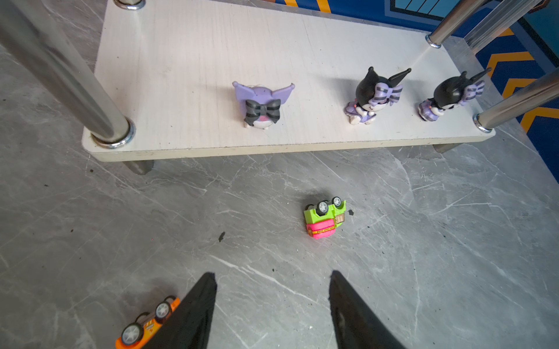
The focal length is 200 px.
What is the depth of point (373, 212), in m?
0.268
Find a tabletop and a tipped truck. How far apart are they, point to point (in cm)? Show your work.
Tabletop: pixel (424, 256), depth ≈ 26.1 cm
Tipped truck: pixel (325, 219), depth ≈ 22.3 cm
Gap across the image ≈ 15.3 cm
Depth gap = 26.1 − 22.3 = 3.8 cm
Distance = √(gap across the image² + depth gap²) = √(15.3² + 3.8²) = 15.8 cm
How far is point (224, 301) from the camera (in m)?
0.194
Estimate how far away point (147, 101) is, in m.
0.180
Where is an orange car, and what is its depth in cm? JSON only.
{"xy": [145, 328], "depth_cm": 15.2}
